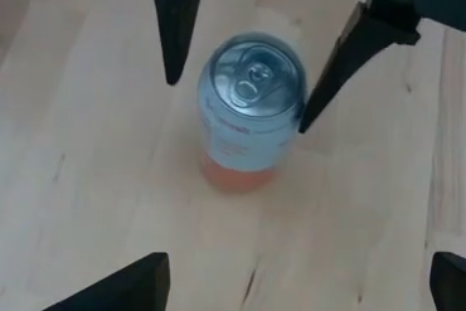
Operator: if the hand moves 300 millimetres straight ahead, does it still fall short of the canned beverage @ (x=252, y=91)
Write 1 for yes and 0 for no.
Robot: 0
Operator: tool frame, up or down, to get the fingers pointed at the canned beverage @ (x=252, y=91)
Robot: up
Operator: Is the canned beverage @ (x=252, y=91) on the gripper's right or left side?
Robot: left
